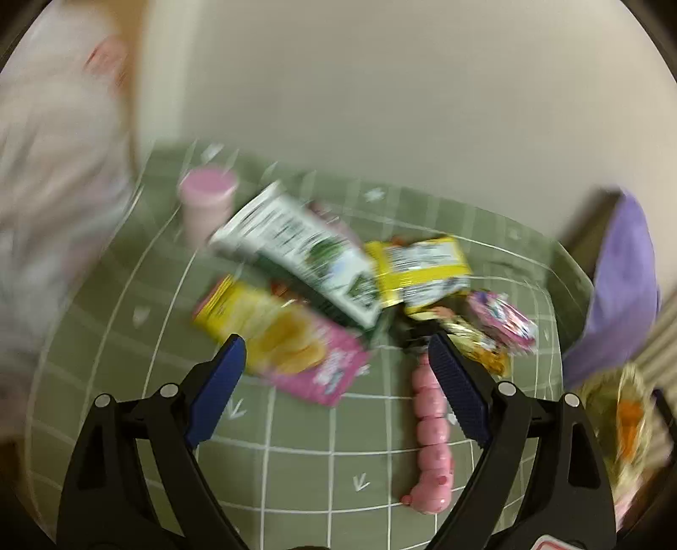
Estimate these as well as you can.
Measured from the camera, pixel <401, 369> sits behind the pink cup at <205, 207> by 1.4 inches.
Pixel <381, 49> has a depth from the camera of 6.5 inches.
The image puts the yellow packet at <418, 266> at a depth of 8.9 inches.
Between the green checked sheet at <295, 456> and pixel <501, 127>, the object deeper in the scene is pixel <501, 127>.
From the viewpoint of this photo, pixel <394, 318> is 9.1 inches away.
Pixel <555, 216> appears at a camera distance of 11.2 inches.
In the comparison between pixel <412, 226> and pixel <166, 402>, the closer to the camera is pixel <166, 402>.
